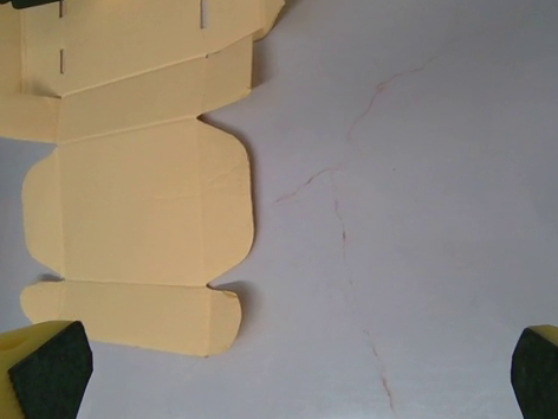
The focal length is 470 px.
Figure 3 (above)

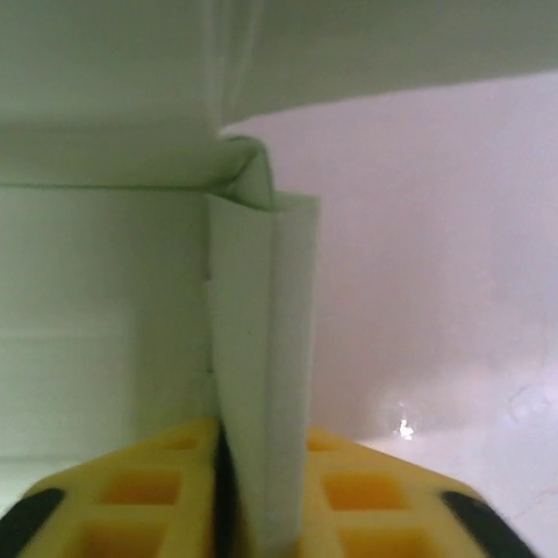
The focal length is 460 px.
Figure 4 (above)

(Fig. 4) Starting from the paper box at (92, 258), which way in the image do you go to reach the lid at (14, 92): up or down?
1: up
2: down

1

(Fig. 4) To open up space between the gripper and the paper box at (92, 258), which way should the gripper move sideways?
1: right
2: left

1

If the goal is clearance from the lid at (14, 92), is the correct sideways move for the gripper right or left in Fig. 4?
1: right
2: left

1

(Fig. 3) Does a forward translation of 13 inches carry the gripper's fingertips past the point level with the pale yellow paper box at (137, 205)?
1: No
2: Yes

2

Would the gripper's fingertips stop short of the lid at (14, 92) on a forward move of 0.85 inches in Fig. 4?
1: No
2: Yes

1

